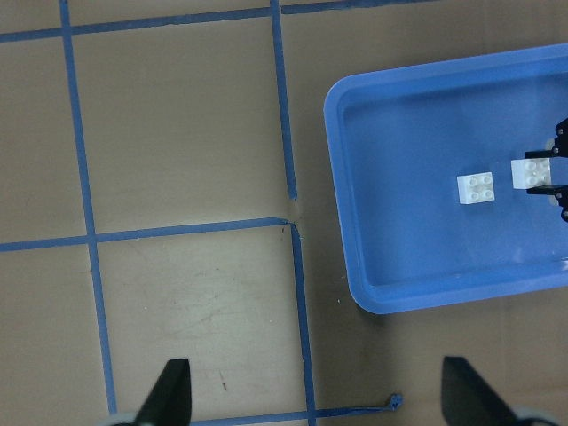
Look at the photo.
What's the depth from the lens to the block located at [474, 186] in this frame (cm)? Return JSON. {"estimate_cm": 46.2}
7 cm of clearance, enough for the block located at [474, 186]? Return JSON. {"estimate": true}
